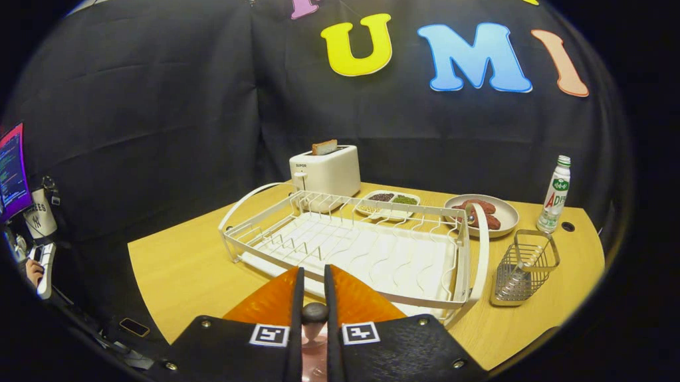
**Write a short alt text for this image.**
A robot gripper in front of a table set with a dish rack and kitchen items.

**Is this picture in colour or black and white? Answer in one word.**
Colour

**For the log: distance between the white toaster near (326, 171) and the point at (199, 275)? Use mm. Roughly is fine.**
386 mm.

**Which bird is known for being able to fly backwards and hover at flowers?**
The hummingbird

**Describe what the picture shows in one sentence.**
A gripper with orange fingers faces a wooden table holding a white dish rack, a toaster with bread in it, plates of food, a bottle and a wire basket, with colourful letters on a black curtain behind.

